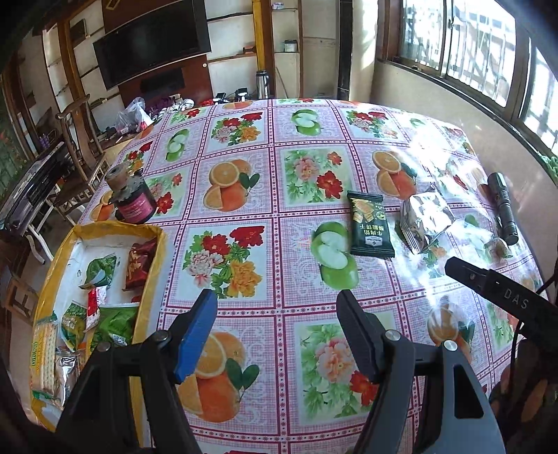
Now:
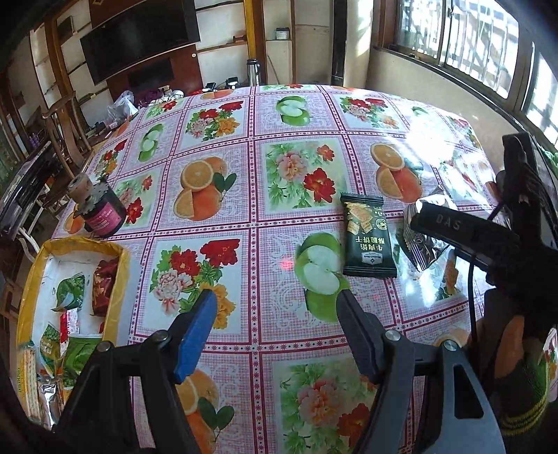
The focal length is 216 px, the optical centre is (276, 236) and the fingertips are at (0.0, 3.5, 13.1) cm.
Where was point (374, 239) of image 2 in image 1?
[375, 226]
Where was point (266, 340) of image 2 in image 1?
[288, 305]
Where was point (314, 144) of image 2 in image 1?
[325, 151]
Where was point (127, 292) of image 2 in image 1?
[163, 268]
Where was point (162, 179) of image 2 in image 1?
[191, 176]
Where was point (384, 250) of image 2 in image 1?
[384, 235]
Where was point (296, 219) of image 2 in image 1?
[311, 211]
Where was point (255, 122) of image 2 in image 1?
[274, 131]
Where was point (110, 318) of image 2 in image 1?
[149, 287]
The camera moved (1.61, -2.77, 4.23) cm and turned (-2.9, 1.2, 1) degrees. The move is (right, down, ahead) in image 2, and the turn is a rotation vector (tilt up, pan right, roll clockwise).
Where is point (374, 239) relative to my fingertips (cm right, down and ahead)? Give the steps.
In image 1: (375, 226)
Lens distortion: small
Without the rotation = (375, 226) rotated by (2.9, -1.2, -1) degrees = (370, 213)
Shift in y = 213 − 239 = -26 px
Pixels from centre = 213 − 236 = -23 px
Depth = (focal length × move down − pixels from centre × move ahead) / shift = (216 × (-2.77) − (-23) × 4.23) / (-26) = (-598.32 − (-97.29)) / (-26) = -501.03 / (-26) = 19.3 cm
Right of the camera ≈ 9.4 cm
Down from the camera ≈ 0.3 cm
Offset = (right, down, depth) − fingertips = (9.4, 0.3, 19.3) − (0.0, 3.5, 13.1) = (9.4, -3.2, 6.2) cm
Between the fingers? no
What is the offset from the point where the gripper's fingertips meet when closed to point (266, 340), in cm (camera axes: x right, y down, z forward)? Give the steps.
In image 1: (288, 305)
Lens distortion: too large to triangulate
Depth by eye ≈ 15.6 cm
Right of the camera ≈ -0.8 cm
Down from the camera ≈ 8.2 cm
Offset = (right, down, depth) − fingertips = (-0.8, 8.2, 15.6) − (0.0, 3.5, 13.1) = (-0.8, 4.7, 2.5) cm
Between the fingers? no
